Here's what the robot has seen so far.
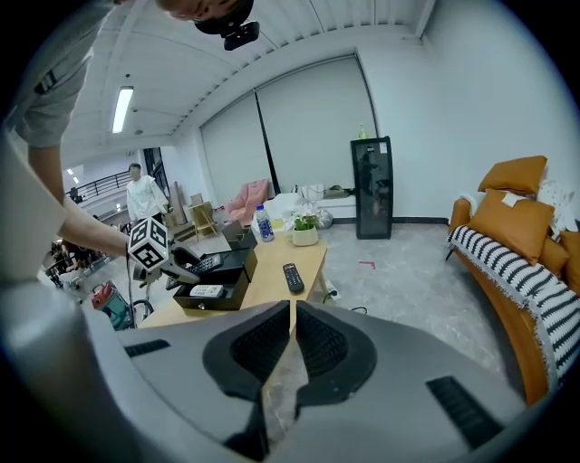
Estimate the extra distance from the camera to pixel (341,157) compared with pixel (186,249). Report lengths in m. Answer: roughly 1.45 m
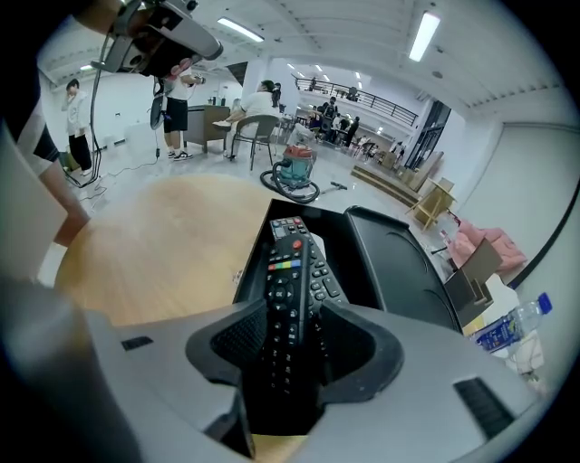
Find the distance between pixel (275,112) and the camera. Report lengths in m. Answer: roughly 1.28 m
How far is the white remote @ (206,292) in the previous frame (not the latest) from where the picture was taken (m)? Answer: roughly 0.39 m
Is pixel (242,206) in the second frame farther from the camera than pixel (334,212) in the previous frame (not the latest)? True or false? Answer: false
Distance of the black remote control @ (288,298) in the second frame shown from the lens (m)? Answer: roughly 0.10 m
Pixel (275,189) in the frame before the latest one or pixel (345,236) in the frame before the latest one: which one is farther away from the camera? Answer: pixel (275,189) in the frame before the latest one
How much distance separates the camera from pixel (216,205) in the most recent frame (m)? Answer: roughly 0.25 m
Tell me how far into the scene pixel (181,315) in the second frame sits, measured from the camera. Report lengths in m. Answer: roughly 0.11 m
